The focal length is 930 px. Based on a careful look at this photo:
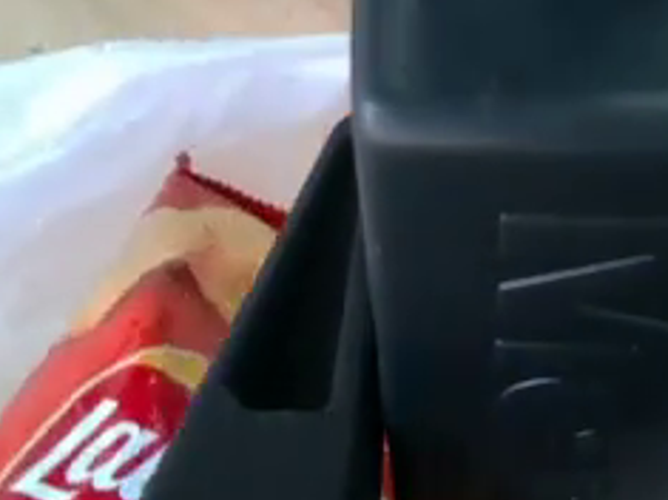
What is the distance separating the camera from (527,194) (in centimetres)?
6.0

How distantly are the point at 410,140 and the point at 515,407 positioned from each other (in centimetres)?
3.1

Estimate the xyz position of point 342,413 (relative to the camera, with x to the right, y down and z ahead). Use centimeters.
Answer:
(0.1, 1.4, 7.9)

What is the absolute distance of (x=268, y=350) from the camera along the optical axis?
0.087 m

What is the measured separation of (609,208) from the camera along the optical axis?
0.060 meters

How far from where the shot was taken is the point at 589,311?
0.068 metres

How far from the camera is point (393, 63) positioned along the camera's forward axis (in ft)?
0.196

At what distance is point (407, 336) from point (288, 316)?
0.019 m

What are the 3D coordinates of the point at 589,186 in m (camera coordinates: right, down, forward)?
(0.017, -0.004, 0.059)

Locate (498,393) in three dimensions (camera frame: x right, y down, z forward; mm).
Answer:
(14, 12, 77)

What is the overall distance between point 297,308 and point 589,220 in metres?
0.037

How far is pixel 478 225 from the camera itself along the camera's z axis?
62mm

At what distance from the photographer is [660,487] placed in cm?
8.8

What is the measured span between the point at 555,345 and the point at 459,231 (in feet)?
0.050

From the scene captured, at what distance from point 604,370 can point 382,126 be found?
3.0 cm

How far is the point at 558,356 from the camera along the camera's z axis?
0.073 meters

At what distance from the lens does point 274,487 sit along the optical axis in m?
0.074
